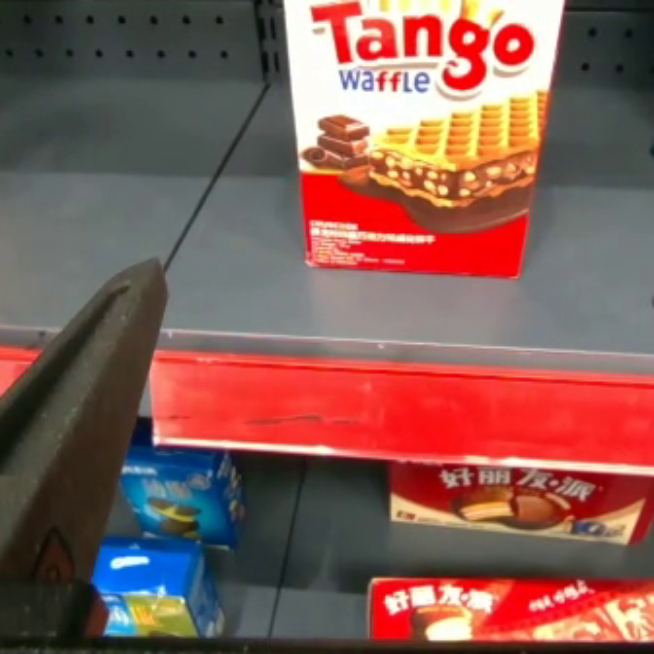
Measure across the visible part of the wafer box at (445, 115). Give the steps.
True span ≈ 10.8 cm
Endpoints: (294, 115), (545, 115)
Apparent span = 545 - 294 = 251 px
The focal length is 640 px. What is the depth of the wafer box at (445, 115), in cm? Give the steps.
Distance = focal length × true span / apparent span = 640 × 10.8 / 251 = 27.5 cm
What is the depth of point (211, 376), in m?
0.27
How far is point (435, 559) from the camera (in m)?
0.63
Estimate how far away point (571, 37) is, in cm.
47.6
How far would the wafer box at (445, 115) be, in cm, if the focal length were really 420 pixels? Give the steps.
Distance = focal length × true span / apparent span = 420 × 10.8 / 251 = 18.1 cm
